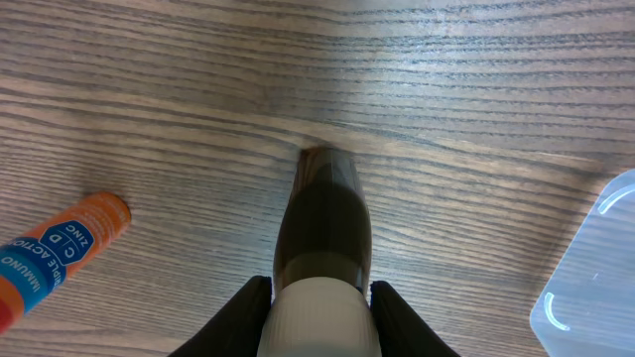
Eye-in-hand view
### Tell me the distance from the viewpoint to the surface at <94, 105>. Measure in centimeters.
about 16.3 centimeters

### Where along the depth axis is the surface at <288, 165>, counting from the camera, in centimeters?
about 16.9 centimeters

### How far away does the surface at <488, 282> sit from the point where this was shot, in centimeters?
about 18.9 centimeters

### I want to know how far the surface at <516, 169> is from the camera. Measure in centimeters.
about 16.4 centimeters

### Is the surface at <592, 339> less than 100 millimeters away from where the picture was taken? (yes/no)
no

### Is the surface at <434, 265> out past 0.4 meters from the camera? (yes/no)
no

